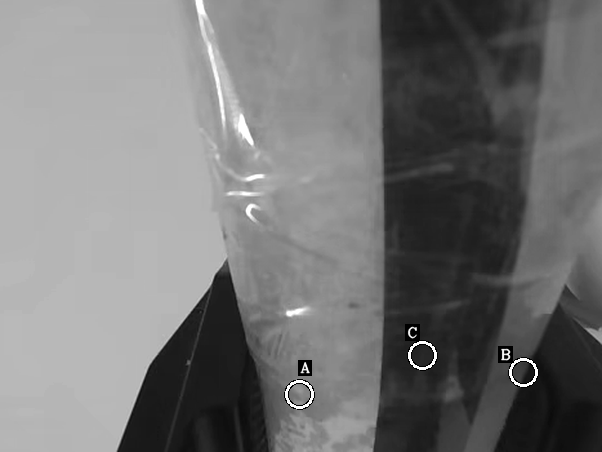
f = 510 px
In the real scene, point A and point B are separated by 0.029 m, point to point.
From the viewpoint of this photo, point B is 0.065 m away.
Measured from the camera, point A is 0.070 m away.
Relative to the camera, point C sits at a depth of 0.062 m.
